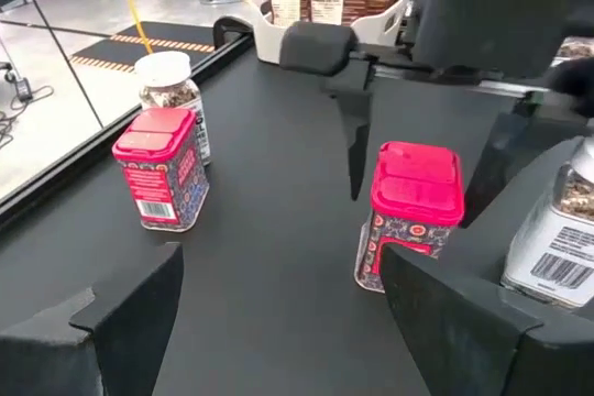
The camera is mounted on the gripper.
Given the pink-lidded box seen at 154,149 and the white lid seen at 162,67, the closer one to the gripper is the pink-lidded box.
In the wrist camera view, aligning the jaws with the white-lidded jar seen at 169,89 takes a move of 75 millimeters left and 42 millimeters up.
Projected onto the approach axis, the distance from the fingertips to the white-lidded jar seen at 169,89 comes to 212 millimeters.
